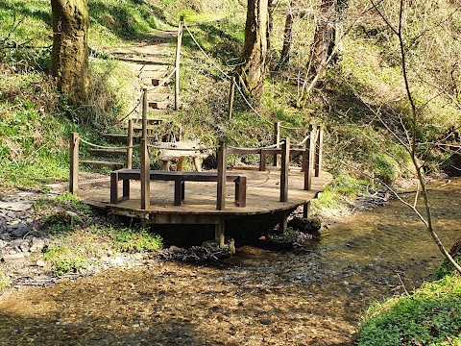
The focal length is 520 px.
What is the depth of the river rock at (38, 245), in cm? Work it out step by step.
Opposite edges: (30, 244), (45, 244)
Physical span ≈ 19.6 cm
Span in pixels = 45 − 30 = 15 px
Distance from the camera = focal length × physical span / span in pixels = 520 × 19.6 / 15 = 679.5 cm
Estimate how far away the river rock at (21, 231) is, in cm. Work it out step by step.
Opposite edges: (13, 236), (26, 224)
Physical span ≈ 24.6 cm
Span in pixels = √((26 − 13)² + (236 − 224)²) = 18 px
Distance from the camera = focal length × physical span / span in pixels = 520 × 24.6 / 18 = 710.7 cm
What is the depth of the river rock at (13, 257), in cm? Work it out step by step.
Opposite edges: (1, 258), (25, 254)
Physical span ≈ 32.1 cm
Span in pixels = √((25 − 1)² + (258 − 254)²) = 24 px
Distance from the camera = focal length × physical span / span in pixels = 520 × 32.1 / 24 = 695.5 cm
